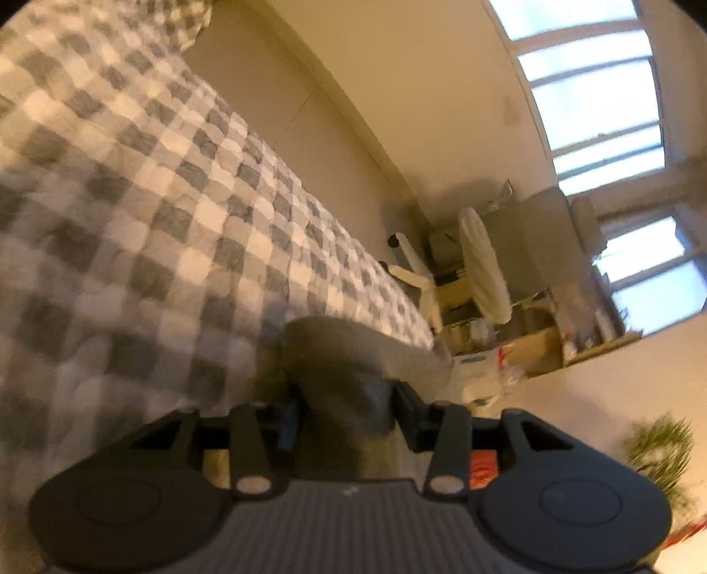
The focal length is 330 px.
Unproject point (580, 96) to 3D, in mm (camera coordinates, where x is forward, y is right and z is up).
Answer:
(1256, 1358, 1265)

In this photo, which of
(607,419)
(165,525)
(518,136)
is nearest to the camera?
(165,525)

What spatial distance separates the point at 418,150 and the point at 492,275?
3.105ft

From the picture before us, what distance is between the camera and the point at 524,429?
81 millimetres

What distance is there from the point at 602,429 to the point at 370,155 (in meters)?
1.891

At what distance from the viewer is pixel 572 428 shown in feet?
4.317

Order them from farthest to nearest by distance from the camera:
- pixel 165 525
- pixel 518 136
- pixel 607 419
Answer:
1. pixel 518 136
2. pixel 607 419
3. pixel 165 525

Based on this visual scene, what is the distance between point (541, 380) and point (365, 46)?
193.3 cm

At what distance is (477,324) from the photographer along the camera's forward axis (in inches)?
68.40

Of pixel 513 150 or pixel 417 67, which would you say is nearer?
pixel 417 67

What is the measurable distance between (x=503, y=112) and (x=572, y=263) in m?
0.900

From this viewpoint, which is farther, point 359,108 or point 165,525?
point 359,108

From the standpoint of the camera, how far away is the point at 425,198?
6.328 ft

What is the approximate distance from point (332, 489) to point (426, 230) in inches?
84.61

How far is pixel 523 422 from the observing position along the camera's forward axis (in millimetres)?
82

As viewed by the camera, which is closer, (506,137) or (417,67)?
(417,67)

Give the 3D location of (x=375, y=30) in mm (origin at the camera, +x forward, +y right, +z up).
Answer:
(1147, 133, 1347)

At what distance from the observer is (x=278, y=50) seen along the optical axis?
1.069 meters

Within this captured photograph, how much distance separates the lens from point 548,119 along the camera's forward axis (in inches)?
55.99

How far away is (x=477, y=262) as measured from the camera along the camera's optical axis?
116.3cm

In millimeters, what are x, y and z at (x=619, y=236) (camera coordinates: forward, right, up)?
(1652, 1849, 525)

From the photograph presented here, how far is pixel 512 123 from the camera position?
147.6 centimetres

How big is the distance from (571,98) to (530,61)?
1.131 feet
